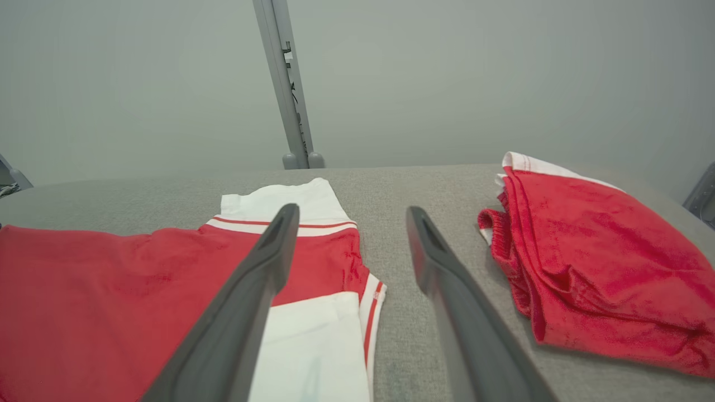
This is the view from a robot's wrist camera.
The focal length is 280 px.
<question>What depth would a depth sensor at the camera report for the surface at (x=377, y=124)?</question>
<answer>25.8 inches.</answer>
<question>How far away does the surface at (x=659, y=51) sit from the point where this was shot?</question>
<answer>19.6 inches.</answer>
<question>Quick one: the surface at (x=562, y=115) or the surface at (x=476, y=302), which is farther out from the camera?</question>
<answer>The surface at (x=562, y=115).</answer>
<question>The surface at (x=317, y=41) is how far from the camera?</question>
<answer>22.4 inches.</answer>
<question>Estimate how far from the lens the surface at (x=238, y=187) is.</question>
<answer>15.3 inches.</answer>
<question>How far from the camera would you say the surface at (x=638, y=107) is?</question>
<answer>22.1 inches.</answer>
